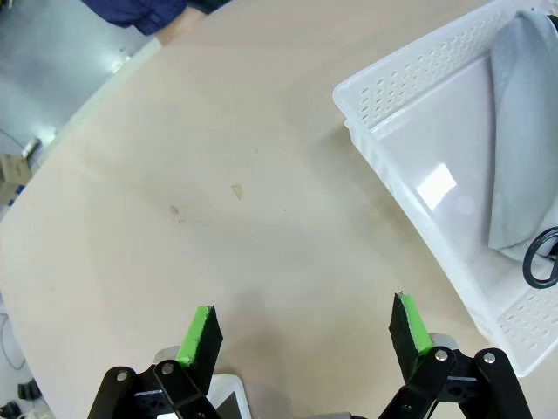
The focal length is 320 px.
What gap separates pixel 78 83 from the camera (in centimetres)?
103.9

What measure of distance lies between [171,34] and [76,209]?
0.231 meters

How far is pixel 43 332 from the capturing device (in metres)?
0.288

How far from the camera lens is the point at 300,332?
0.780 ft

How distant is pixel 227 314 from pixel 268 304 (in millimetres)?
37

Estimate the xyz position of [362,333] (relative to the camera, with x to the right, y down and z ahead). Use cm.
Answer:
(6.5, 9.3, 22.9)

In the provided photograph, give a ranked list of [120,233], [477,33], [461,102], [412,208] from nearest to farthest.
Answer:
[412,208] → [477,33] → [461,102] → [120,233]

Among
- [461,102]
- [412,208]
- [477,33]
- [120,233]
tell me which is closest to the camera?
[412,208]

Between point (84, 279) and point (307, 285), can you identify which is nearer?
point (307, 285)

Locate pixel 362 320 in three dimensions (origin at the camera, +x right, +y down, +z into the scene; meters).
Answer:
(0.064, 0.082, 0.230)

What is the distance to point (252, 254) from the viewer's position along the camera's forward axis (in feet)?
0.830

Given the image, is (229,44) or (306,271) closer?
(306,271)

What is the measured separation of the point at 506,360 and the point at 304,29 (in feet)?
1.002

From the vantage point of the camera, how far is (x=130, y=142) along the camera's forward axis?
0.291m

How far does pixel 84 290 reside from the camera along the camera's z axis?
28.0cm

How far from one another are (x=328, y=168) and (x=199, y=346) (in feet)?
0.589

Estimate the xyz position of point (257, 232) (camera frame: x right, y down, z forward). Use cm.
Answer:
(-1.7, 1.5, 25.4)

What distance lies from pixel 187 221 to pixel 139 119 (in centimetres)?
12.5

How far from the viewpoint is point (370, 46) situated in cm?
25.7

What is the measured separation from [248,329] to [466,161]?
8.97 inches

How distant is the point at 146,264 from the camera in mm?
269

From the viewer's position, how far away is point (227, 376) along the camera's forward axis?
24.0 cm

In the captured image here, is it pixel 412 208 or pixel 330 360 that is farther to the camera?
pixel 330 360
